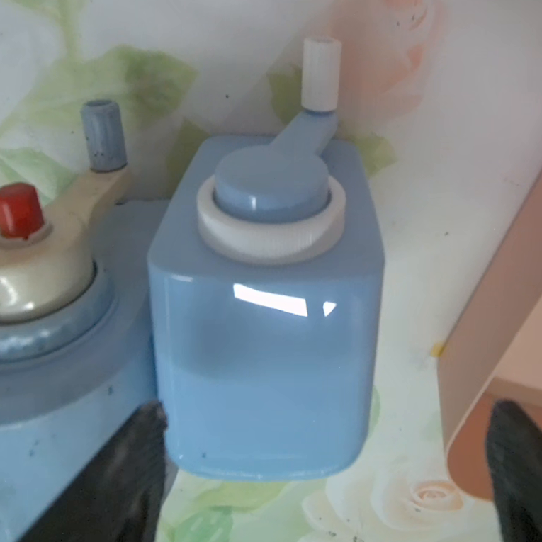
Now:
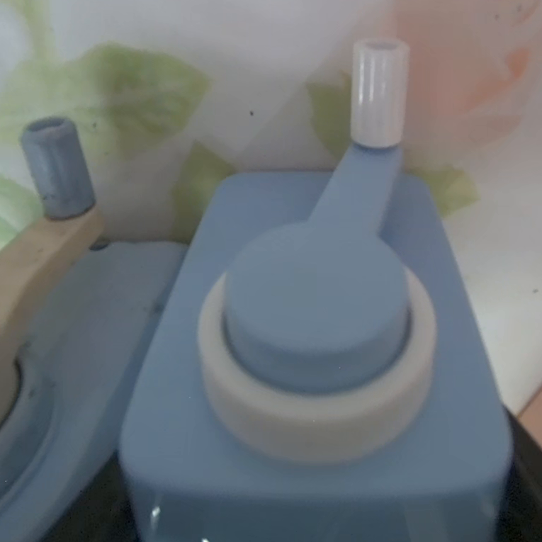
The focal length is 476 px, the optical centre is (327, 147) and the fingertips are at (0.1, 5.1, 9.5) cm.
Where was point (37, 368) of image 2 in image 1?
[103, 262]
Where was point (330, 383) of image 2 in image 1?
[279, 218]
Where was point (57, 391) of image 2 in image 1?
[115, 277]
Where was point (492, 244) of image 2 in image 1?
[410, 196]
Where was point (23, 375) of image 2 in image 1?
[96, 265]
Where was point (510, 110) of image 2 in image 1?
[414, 90]
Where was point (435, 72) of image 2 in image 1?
[358, 63]
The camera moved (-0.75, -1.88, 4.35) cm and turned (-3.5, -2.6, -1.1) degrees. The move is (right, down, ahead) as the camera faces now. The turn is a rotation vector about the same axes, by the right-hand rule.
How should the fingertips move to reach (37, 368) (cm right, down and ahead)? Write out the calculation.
Same point in image 1: (103, 262)
Lens distortion: small
Corrected for the turn = (103, 262) rotated by (3.5, 2.6, 1.1) degrees = (130, 226)
Shift in y = 226 - 368 = -142 px
Pixels from centre = 226 - 147 = 79 px
Depth = (focal length * move down - pixels from centre * move ahead) / shift = (476 * (-1.88) - 79 * 4.35) / (-142) = (-894.88 - 343.65) / (-142) = -1238.53 / (-142) = 8.7 cm
Right of the camera: about -5.3 cm
Down from the camera: about 3.8 cm
From the fingertips = (right, down, depth) - fingertips = (-5.3, 3.8, 8.7) - (0.1, 5.1, 9.5) = (-5.4, -1.3, -0.8) cm
Between the fingers? no
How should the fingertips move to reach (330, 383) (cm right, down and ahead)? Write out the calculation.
Same point in image 1: (279, 218)
Lens distortion: small
Corrected for the turn = (279, 218) rotated by (3.5, 2.6, 1.1) degrees = (300, 188)
Shift in y = 188 - 383 = -195 px
Pixels from centre = 188 - 147 = 41 px
Depth = (focal length * move down - pixels from centre * move ahead) / shift = (476 * (-1.88) - 41 * 4.35) / (-195) = (-894.88 - 178.35) / (-195) = -1073.23 / (-195) = 5.5 cm
Right of the camera: about 0.0 cm
Down from the camera: about 2.5 cm
From the fingertips = (right, down, depth) - fingertips = (0.0, 2.5, 5.5) - (0.1, 5.1, 9.5) = (-0.1, -2.6, -4.0) cm
Between the fingers? no
